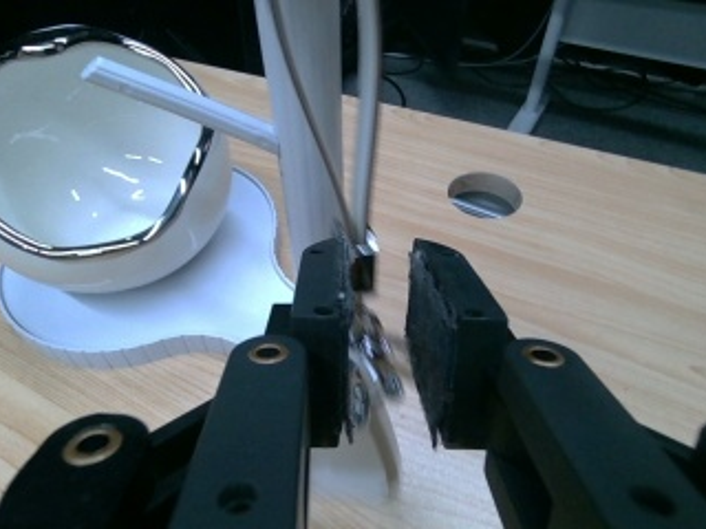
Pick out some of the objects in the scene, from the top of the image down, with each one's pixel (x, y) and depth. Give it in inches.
1. white plastic stand: [298, 38], 4.5 in
2. white plastic stand: [530, 113], 59.3 in

